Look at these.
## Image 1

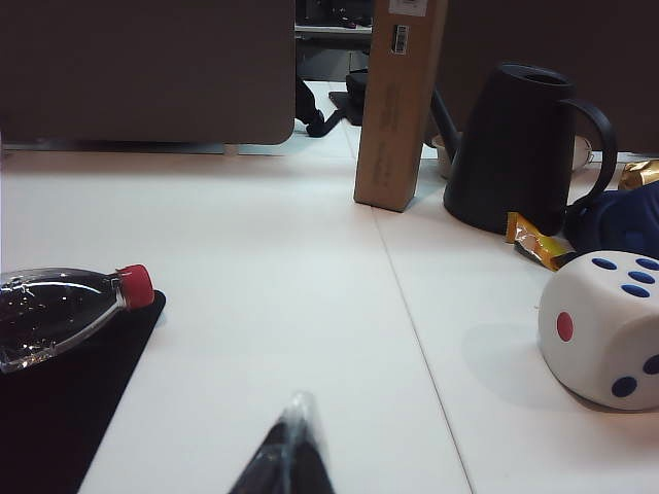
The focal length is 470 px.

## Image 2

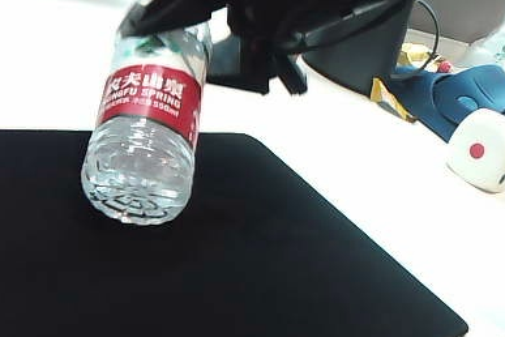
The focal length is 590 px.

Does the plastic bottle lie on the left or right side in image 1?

Left.

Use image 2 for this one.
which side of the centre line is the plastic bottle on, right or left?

Left.

